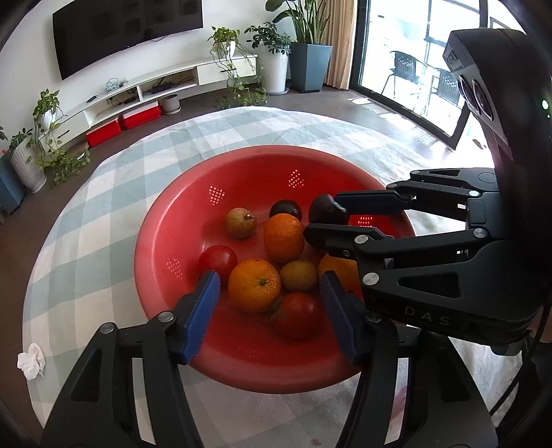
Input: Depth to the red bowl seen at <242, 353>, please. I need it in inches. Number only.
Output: 3.8
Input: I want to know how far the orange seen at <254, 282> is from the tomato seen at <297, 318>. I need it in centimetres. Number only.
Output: 3.6
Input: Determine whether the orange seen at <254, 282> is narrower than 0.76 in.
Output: no
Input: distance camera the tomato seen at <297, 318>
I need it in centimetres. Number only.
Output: 12.0
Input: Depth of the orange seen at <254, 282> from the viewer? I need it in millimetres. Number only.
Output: 134
